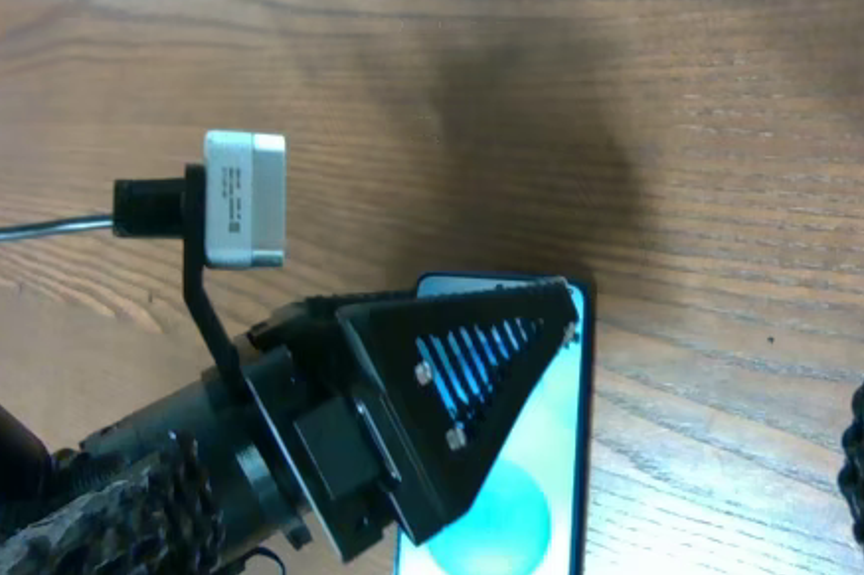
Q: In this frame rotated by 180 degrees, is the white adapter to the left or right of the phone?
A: Right
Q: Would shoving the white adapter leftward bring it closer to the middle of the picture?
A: No
